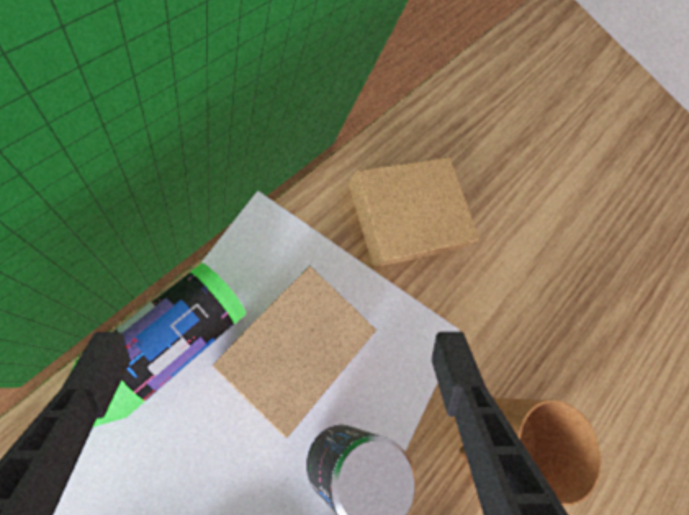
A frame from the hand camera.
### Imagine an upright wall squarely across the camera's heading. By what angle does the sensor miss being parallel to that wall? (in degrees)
67

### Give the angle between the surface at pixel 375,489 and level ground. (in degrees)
0

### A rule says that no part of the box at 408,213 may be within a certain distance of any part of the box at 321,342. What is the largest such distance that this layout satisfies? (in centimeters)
7

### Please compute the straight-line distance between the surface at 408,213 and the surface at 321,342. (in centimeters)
19

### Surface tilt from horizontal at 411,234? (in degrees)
0

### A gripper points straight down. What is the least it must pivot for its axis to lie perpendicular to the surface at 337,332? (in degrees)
0

